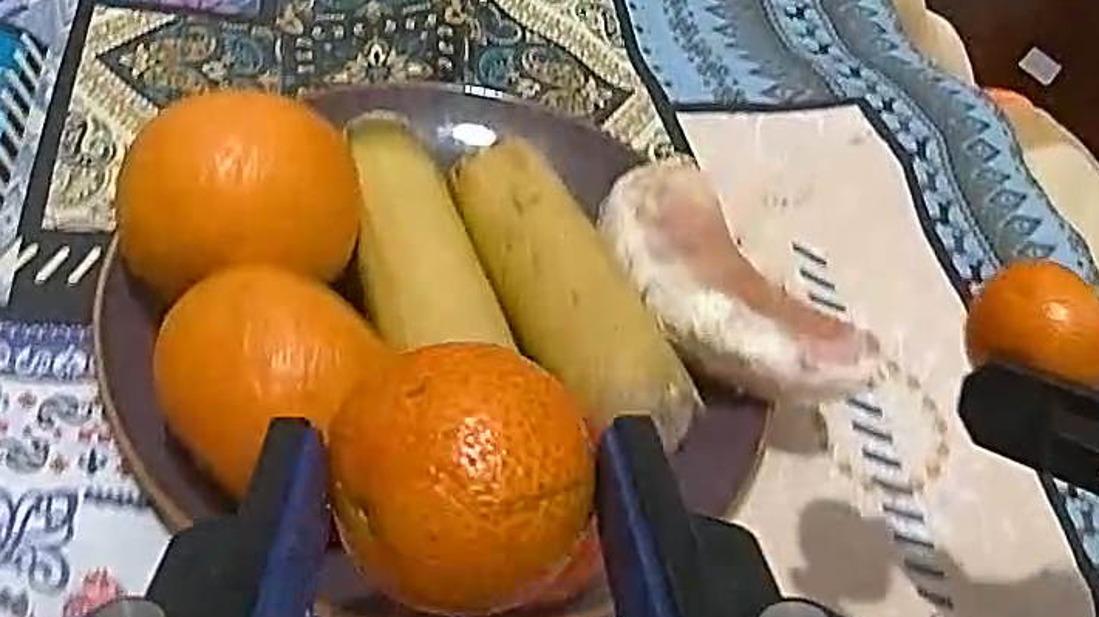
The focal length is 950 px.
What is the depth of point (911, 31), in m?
0.497
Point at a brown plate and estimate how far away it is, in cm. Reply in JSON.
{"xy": [717, 458], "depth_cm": 24.8}
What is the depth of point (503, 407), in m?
0.114
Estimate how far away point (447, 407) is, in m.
0.113
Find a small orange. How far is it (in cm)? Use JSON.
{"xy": [461, 458], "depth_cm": 11.0}
